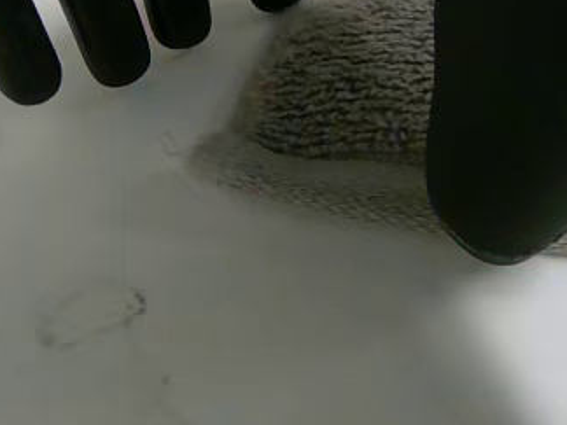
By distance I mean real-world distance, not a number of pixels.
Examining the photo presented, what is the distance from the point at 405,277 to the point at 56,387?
55 mm

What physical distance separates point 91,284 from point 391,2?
8.9 cm

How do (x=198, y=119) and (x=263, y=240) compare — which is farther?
(x=198, y=119)

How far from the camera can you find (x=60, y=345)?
109 mm

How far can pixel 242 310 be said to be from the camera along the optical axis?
10.7cm

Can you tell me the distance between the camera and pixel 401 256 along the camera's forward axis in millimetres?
109

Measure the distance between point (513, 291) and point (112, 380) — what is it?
60 mm

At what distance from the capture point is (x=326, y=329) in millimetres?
103

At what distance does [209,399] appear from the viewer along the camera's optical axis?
0.10 m

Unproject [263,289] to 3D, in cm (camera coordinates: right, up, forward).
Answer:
(-0.3, -1.2, 10.9)

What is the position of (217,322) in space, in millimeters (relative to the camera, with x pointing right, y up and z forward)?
(-10, -17, 107)

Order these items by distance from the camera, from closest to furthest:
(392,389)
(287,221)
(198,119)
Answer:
(392,389) < (287,221) < (198,119)

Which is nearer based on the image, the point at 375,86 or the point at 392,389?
the point at 392,389

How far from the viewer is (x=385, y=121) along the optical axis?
0.420ft

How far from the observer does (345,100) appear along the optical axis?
0.436 feet

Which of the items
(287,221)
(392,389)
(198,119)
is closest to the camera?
(392,389)

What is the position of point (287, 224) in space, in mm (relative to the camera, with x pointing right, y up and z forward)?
(1, -2, 116)

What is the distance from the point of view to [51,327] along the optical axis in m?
0.11

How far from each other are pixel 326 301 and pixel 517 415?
30 millimetres

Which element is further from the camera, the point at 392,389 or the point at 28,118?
the point at 28,118

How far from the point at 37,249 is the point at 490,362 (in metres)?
0.08

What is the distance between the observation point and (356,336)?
102 mm

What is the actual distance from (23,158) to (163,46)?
0.04 m
